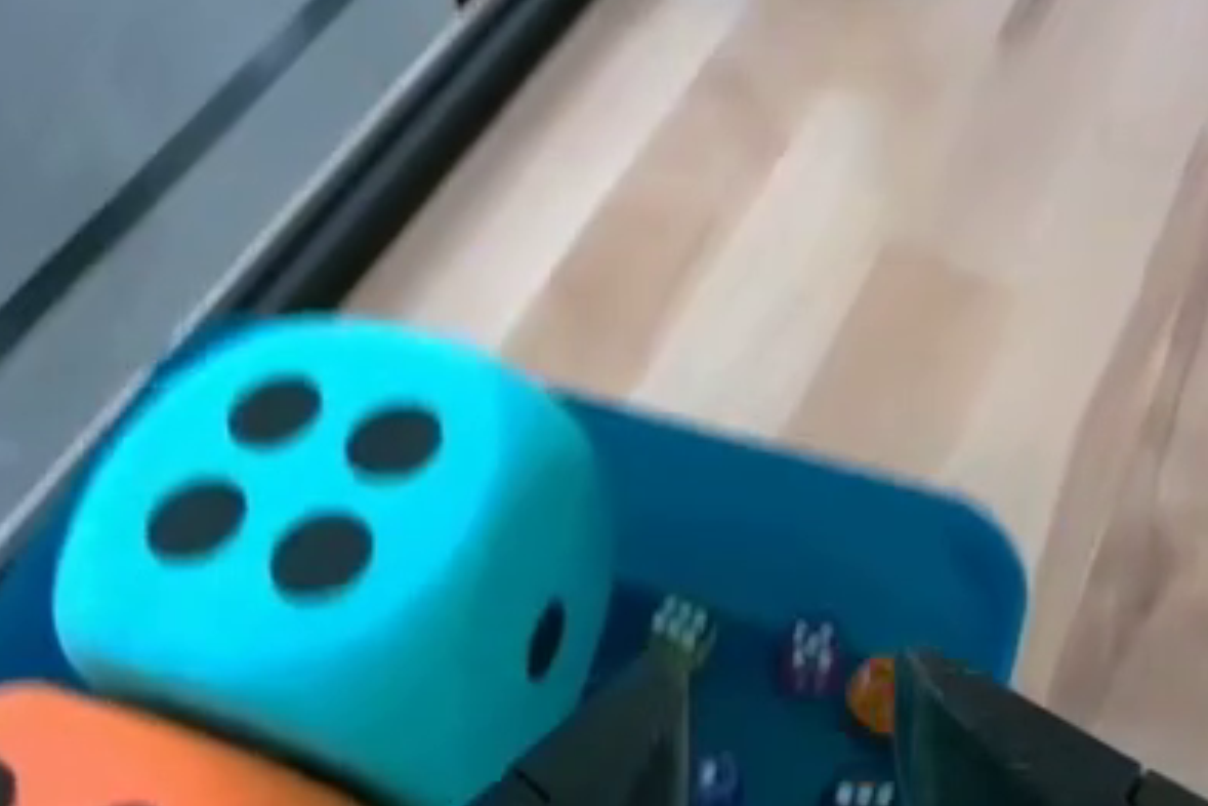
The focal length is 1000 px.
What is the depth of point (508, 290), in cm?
30.5
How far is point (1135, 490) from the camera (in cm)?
26.1
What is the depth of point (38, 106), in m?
1.656
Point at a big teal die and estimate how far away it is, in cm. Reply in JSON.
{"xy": [333, 570], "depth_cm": 16.3}
